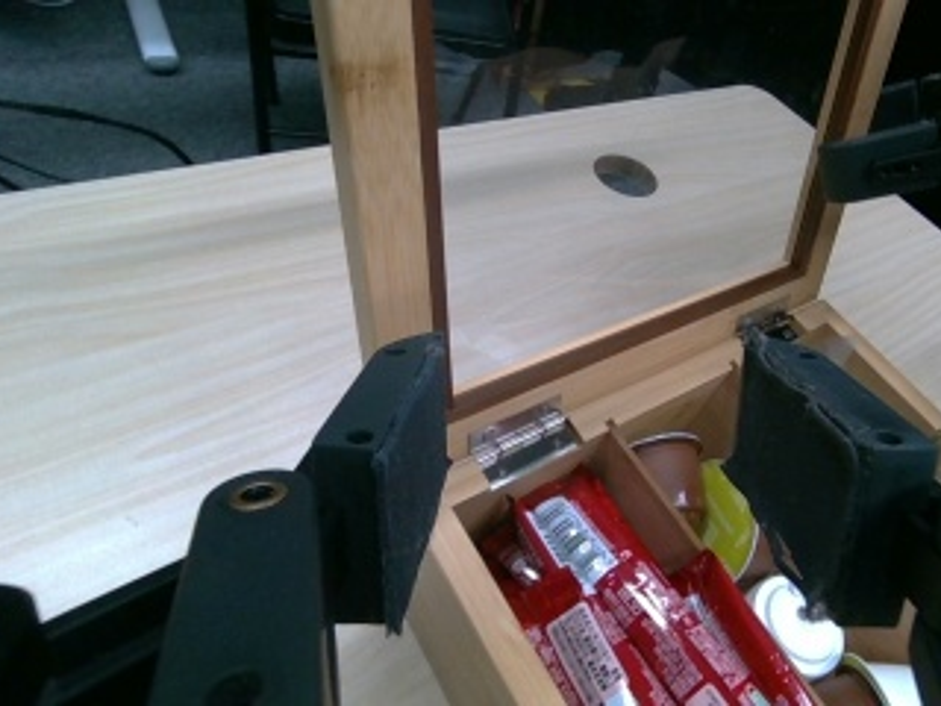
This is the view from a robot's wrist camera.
Operator: Would a line sliding down from the top of the photo reach the lid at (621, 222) before the metal hinge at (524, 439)?
Robot: Yes
Operator: If one sentence says the lid is not left of centre and another says the lid is not right of centre, which sentence is wrong, the second or the first?
Robot: The second
